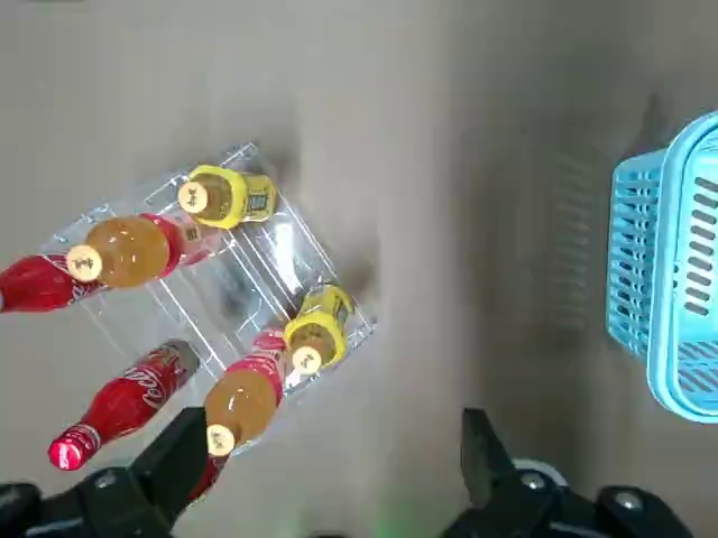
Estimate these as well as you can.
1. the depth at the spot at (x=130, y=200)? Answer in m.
Roughly 0.612 m.
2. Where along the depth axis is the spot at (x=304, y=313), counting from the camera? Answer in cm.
Roughly 48.7 cm.
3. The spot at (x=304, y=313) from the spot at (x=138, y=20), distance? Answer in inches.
Roughly 17.9 in.
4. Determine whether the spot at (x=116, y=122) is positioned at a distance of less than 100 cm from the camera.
Yes.
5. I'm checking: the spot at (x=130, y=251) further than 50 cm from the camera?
No.
